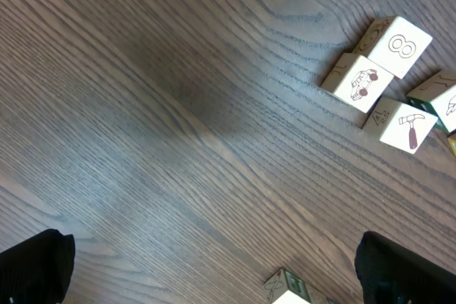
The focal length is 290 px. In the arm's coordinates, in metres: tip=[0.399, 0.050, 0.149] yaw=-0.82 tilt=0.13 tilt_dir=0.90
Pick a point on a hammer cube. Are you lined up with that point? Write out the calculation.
Hammer cube: pixel (399, 124)
Where the gripper would land: (207, 126)
Gap right in the picture: about 0.140 m
Gap up in the picture: about 0.012 m
Picture right, in the arm's axes = (cos(yaw), sin(yaw)) = (cos(-0.82), sin(-0.82)) = (0.682, -0.731)
Picture up, in the arm's axes = (-sin(yaw), cos(yaw)) = (0.731, 0.682)
Move = gap right * picture right + gap up * picture up = 0.140 * (0.682, -0.731) + 0.012 * (0.731, 0.682) = (0.104, -0.094) m
New position = tip + move = (0.399, 0.050) + (0.104, -0.094) = (0.503, -0.044) m
Length of the move = sqrt(0.104^2 + (-0.094)^2) = 0.140 m
Lined up (within 0.02 m)? 0.140 >= 0.02, so no
